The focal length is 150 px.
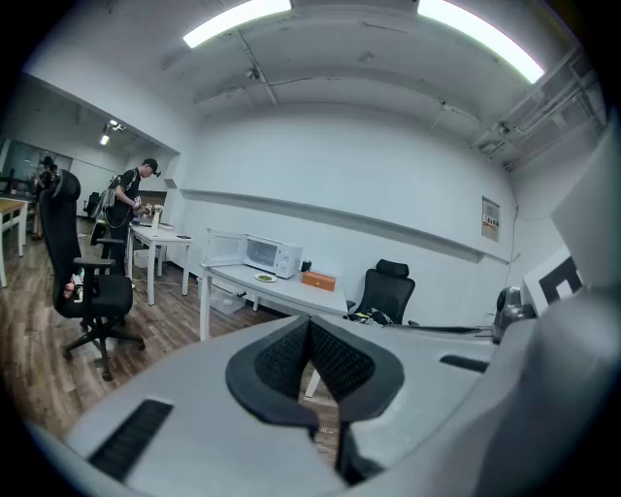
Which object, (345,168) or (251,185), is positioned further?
(251,185)

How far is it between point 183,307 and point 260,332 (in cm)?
206.2

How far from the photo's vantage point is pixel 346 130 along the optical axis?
159.6 cm

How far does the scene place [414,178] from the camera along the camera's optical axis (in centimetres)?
144.9

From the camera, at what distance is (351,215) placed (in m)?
1.640

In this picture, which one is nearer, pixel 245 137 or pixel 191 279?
pixel 245 137

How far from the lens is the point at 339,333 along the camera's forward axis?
0.080 meters

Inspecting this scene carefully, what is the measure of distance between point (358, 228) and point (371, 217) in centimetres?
20.3

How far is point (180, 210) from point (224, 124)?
1.791 metres

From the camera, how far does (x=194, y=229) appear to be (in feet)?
7.068

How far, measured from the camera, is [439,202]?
4.576ft

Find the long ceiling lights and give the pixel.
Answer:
[238, 20]

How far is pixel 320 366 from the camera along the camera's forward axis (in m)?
0.086

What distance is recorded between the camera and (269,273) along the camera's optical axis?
1120 mm

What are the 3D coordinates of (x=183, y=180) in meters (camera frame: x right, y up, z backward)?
(-2.353, 1.246, -2.087)

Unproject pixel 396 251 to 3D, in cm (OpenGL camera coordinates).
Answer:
(102.4, -6.1, -159.6)

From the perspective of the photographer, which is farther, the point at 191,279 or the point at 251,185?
the point at 191,279

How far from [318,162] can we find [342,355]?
6.312 feet
